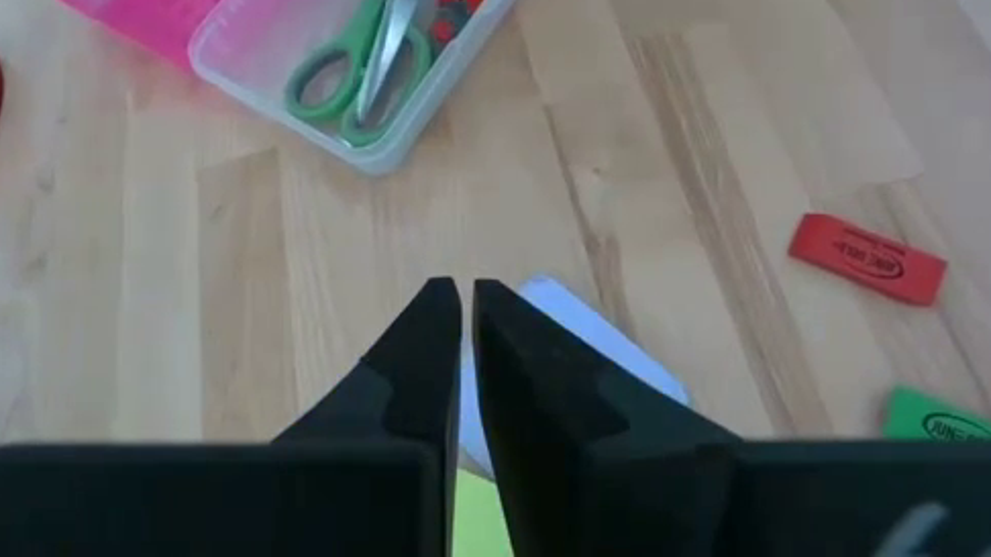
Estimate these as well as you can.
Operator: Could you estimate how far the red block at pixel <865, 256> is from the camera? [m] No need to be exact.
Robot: About 0.25 metres
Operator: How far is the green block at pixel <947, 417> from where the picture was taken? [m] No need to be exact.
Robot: About 0.23 metres
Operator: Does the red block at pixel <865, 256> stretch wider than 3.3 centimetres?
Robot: No
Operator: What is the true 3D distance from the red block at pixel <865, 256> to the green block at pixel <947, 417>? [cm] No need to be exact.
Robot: About 6 centimetres
